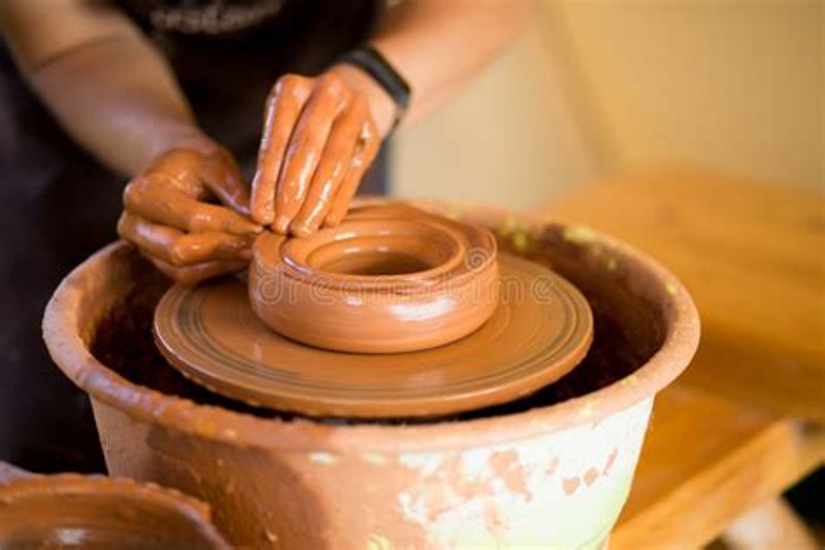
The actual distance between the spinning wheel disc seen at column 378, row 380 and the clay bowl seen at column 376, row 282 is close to 6.7 cm.
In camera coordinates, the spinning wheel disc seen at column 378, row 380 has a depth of 99.6 cm.
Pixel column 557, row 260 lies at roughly 125.8 cm from the camera.
